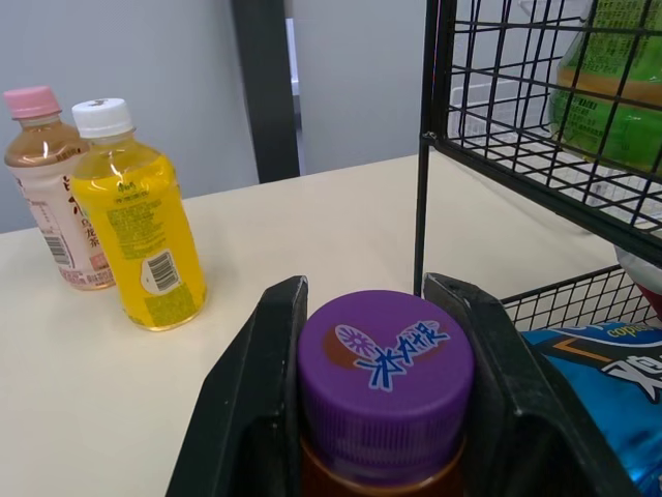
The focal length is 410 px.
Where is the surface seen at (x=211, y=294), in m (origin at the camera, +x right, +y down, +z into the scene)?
(-0.097, 0.037, 0.328)

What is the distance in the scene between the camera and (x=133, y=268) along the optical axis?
261mm

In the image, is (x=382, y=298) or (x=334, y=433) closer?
(x=334, y=433)

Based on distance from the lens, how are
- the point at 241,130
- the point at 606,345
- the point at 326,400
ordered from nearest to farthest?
1. the point at 326,400
2. the point at 606,345
3. the point at 241,130

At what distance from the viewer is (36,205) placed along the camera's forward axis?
296mm

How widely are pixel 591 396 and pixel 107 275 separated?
340mm

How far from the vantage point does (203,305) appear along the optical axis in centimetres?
31.2

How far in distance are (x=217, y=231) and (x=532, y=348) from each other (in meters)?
0.375

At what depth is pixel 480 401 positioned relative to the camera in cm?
6.4

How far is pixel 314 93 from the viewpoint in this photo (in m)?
0.639

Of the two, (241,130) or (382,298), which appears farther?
(241,130)

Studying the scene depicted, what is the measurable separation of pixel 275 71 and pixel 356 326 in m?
0.588

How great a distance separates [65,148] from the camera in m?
0.288

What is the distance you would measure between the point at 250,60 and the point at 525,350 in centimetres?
59.7

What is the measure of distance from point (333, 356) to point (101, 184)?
22.1cm

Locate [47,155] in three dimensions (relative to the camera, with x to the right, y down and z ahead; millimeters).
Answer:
(-201, -65, 283)

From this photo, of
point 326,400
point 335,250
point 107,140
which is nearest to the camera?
point 326,400

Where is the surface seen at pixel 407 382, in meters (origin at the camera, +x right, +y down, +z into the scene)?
(0.011, 0.021, 0.062)

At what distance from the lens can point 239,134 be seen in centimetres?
62.6

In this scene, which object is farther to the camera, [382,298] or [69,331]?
[69,331]

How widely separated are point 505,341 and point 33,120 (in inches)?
13.25

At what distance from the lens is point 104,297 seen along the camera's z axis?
0.330 metres

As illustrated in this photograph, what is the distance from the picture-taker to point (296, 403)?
0.216 feet
